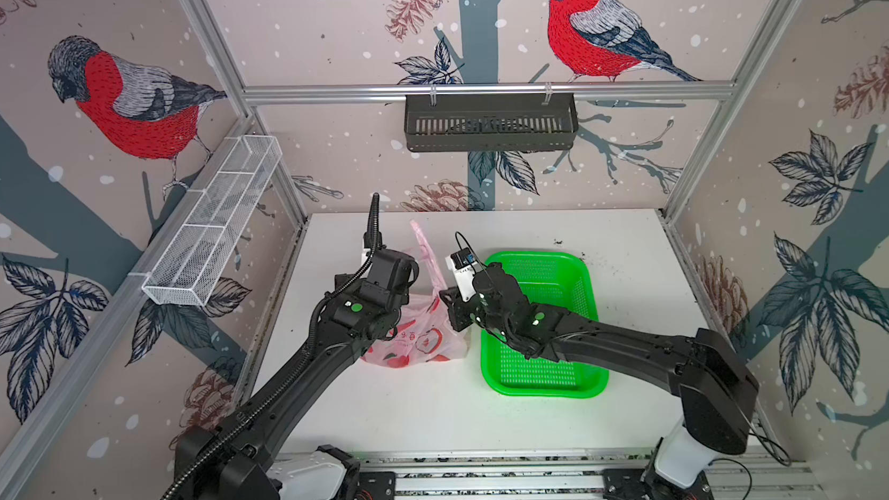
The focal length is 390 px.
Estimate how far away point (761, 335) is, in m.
0.889
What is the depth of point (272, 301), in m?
1.108
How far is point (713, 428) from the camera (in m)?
0.457
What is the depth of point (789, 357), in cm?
81.2
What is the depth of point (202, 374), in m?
0.830
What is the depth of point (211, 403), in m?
0.854
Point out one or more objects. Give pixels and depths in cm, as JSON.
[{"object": "white wire mesh shelf", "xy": [212, 218], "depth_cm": 81.0}]
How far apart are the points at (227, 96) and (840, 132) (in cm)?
127.4
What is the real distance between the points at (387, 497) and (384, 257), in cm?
48.0
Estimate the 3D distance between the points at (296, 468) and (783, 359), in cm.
96.2
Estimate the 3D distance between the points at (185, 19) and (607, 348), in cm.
103.3
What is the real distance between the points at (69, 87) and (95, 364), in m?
0.407
